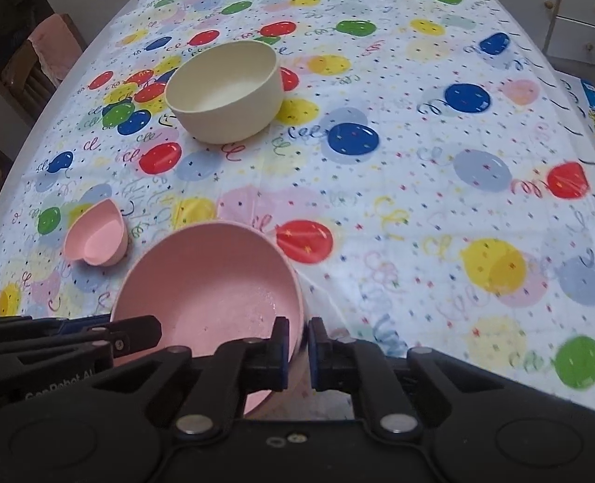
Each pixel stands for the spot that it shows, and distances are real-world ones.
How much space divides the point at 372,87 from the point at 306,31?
0.152 metres

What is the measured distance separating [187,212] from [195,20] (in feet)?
1.292

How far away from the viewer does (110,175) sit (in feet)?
1.090

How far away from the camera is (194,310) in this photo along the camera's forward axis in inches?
7.60

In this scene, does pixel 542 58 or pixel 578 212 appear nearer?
pixel 578 212

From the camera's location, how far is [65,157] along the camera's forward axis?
0.375m

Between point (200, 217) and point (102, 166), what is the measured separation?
16.1 centimetres

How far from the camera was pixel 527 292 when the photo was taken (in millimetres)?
207

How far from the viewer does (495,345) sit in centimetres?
19.8

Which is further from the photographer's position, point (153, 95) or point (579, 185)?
point (153, 95)

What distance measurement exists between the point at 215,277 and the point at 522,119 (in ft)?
1.022

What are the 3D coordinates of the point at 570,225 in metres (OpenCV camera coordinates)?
(0.222, -0.013, 0.217)

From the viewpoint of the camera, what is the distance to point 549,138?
10.05 inches

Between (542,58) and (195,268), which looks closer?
(195,268)

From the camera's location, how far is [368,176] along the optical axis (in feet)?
0.897

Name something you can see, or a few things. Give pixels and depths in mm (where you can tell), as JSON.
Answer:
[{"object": "drawer cabinet", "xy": [589, 16]}, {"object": "table", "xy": [445, 215], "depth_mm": 246}]

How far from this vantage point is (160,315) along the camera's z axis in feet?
0.609

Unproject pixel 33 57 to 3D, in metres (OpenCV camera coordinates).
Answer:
(-0.845, -0.591, 0.747)
